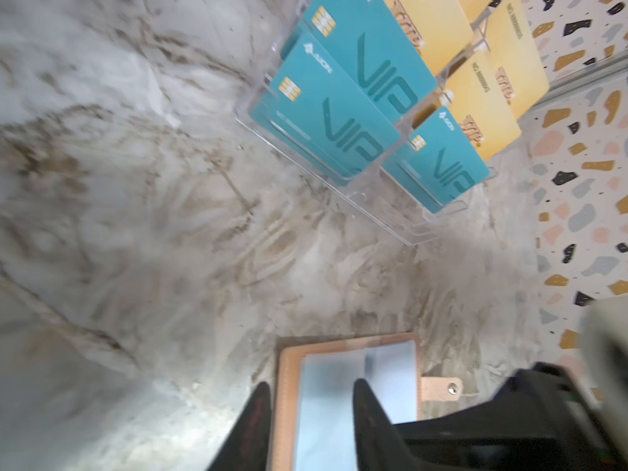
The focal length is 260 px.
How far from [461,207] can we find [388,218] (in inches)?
6.65

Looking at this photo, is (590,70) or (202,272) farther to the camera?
(590,70)

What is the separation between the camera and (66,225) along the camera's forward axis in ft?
0.36

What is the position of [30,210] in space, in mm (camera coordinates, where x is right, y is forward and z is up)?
(-112, 104, 9)

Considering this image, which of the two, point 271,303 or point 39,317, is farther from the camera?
point 271,303

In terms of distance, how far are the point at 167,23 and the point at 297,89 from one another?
2.91 inches

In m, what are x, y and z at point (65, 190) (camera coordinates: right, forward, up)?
(-0.104, 0.111, 0.017)

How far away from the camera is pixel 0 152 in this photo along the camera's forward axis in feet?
0.33

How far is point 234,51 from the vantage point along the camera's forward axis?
16.8 cm

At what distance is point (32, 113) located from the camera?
4.23 inches

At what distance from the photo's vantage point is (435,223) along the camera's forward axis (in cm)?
30.9

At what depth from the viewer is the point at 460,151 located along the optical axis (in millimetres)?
212

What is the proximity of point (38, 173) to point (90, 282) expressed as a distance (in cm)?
4.5

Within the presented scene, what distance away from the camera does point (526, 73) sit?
0.676 feet

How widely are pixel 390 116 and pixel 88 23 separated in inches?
6.46

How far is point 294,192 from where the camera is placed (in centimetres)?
18.6

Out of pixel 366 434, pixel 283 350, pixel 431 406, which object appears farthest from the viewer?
pixel 431 406

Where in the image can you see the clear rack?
(388,216)
